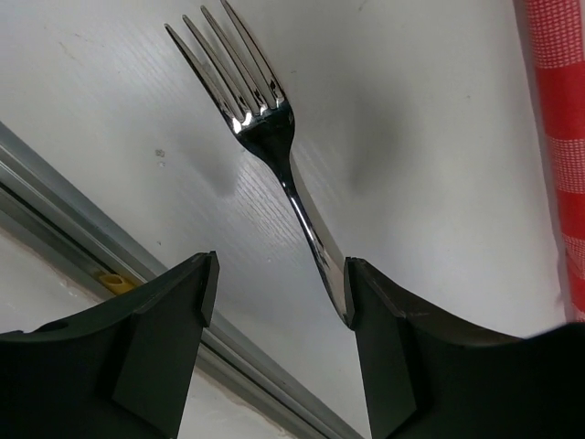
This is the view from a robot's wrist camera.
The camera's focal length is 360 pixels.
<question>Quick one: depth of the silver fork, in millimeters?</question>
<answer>143</answer>
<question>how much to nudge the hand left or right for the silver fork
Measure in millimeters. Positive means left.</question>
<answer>7</answer>
